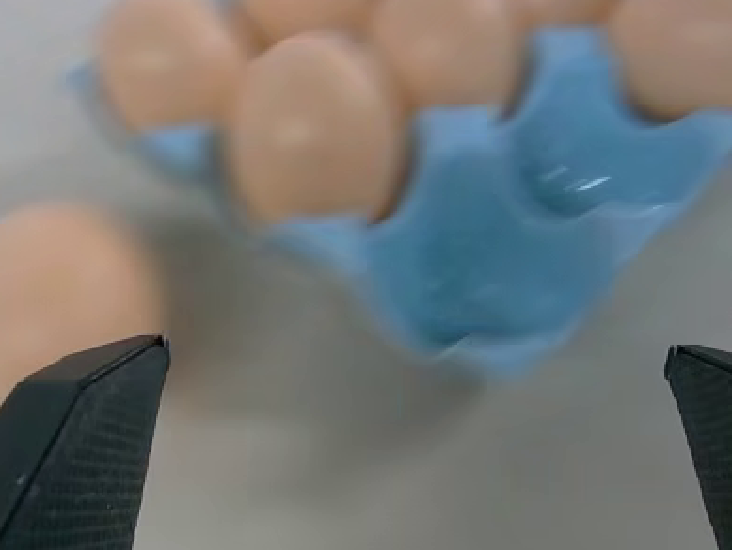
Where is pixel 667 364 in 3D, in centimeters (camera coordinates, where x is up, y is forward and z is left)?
(-1.3, 10.5, -4.3)

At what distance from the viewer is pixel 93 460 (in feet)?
0.24

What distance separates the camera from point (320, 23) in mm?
198

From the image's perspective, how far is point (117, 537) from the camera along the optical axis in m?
0.08

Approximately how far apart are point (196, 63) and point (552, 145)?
8.9 centimetres

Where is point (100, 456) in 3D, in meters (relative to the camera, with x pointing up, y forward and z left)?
(-0.019, 0.075, 0.027)

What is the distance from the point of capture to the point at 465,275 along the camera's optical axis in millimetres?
159

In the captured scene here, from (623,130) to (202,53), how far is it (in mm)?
105

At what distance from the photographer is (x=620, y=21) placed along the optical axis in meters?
0.20

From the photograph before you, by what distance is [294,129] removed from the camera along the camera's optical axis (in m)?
0.17

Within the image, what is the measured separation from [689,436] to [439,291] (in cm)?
6.9

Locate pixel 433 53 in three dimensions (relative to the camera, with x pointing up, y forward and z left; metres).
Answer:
(0.056, 0.192, -0.017)

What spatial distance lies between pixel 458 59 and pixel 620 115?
42mm

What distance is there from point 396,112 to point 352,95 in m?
0.01

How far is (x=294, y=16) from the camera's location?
195 mm

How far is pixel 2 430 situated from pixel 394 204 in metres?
0.11

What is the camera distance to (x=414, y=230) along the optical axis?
0.16 metres

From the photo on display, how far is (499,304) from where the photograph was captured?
0.518 feet
